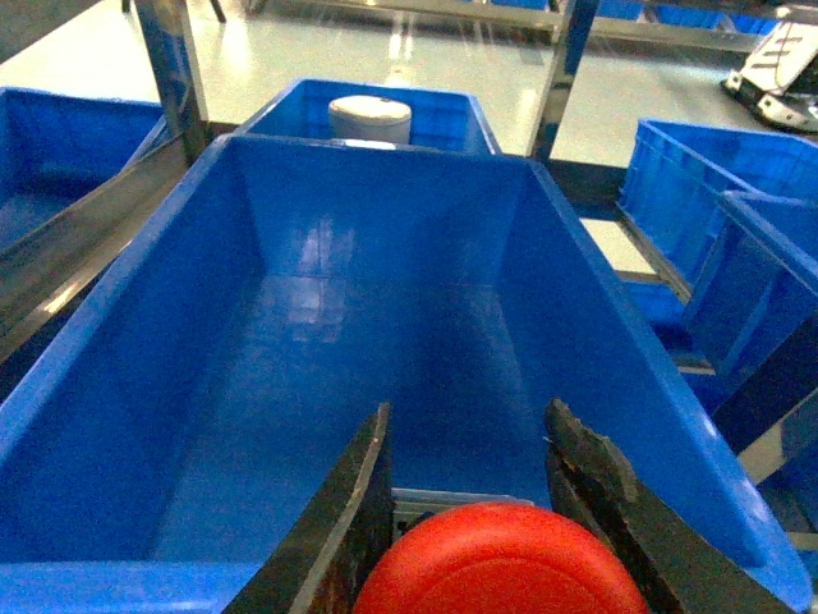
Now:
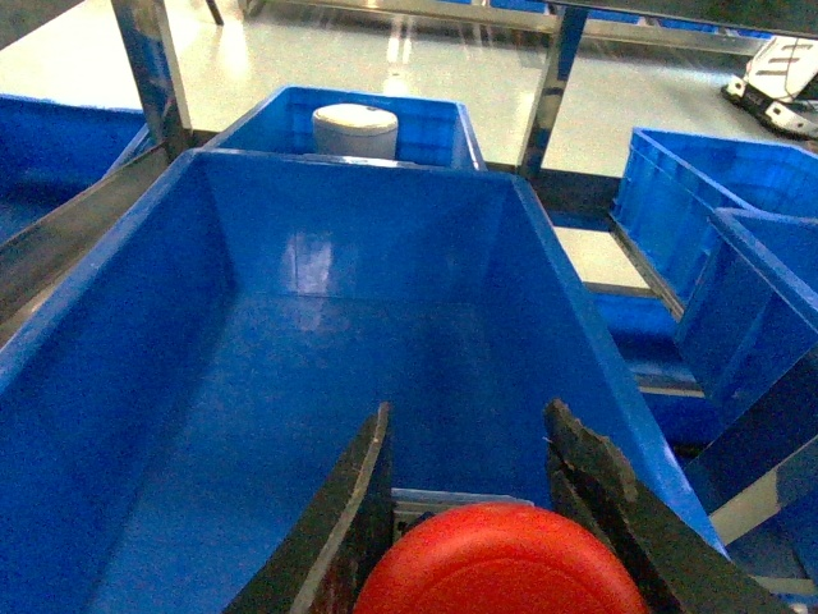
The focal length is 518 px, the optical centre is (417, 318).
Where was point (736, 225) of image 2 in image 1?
[744, 207]
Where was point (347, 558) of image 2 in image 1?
on the gripper
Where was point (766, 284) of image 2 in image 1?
[773, 260]
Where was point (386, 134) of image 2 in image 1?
[401, 125]
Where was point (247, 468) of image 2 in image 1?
[285, 433]
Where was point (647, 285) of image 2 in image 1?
[653, 271]
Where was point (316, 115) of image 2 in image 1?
[332, 106]
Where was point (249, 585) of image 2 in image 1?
on the gripper
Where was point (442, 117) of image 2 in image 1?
[454, 108]
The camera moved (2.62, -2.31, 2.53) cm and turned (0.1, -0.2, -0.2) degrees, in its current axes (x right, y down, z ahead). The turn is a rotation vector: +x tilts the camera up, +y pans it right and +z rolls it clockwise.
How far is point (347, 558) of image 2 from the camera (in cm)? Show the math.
In image 1: it moves with the camera, so can't triangulate
Depth by eye ≈ 6.4 cm
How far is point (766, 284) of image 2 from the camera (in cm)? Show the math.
In image 1: (773, 260)
Lens distortion: small
Corrected for the turn = (773, 260) rotated by (-0.1, 0.2, 0.2) degrees = (776, 262)
Parallax in y = 262 - 284 = -22 px
Pixels from centre = 262 - 318 = -56 px
Depth = (focal length × move down - pixels from centre × move ahead) / parallax = (518 × (-2.31) - (-56) × 2.53) / (-22) = (-1196.58 - (-141.68)) / (-22) = -1054.9 / (-22) = 48.0 cm
